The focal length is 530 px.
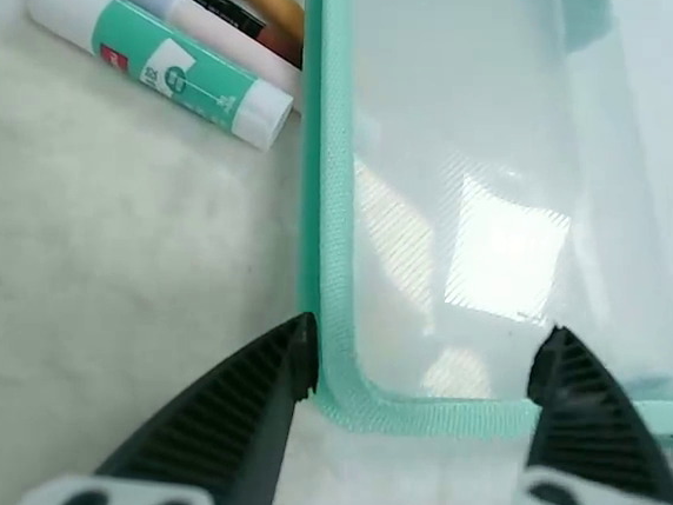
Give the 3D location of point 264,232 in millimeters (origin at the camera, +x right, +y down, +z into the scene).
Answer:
(-23, -6, 169)

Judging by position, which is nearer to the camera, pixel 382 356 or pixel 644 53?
pixel 382 356

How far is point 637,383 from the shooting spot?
185 millimetres

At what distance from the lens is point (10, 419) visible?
0.449 ft

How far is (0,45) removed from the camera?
0.549 ft

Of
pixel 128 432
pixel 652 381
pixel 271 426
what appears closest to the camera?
pixel 271 426

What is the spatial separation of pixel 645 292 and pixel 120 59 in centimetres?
19.9

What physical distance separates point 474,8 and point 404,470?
0.183 meters

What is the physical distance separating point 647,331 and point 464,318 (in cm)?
7.4

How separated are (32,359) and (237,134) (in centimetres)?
8.6

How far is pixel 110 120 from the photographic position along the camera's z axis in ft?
0.552

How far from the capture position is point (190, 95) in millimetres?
163

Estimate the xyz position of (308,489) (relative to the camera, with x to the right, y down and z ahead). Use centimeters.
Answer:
(-0.8, 6.6, 14.8)

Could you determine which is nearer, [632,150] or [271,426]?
[271,426]

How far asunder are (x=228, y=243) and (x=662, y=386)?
0.160 metres

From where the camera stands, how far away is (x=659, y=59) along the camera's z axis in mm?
241

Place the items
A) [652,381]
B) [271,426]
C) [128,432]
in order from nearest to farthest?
[271,426]
[128,432]
[652,381]

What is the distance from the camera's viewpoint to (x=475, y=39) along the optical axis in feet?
0.712

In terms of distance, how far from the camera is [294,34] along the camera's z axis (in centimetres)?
18.8

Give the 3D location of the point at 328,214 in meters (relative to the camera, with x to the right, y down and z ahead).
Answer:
(-0.002, -0.010, 0.148)

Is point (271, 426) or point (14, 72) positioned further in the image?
point (14, 72)

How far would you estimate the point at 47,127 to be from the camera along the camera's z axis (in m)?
0.163

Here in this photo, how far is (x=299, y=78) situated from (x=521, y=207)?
0.093m
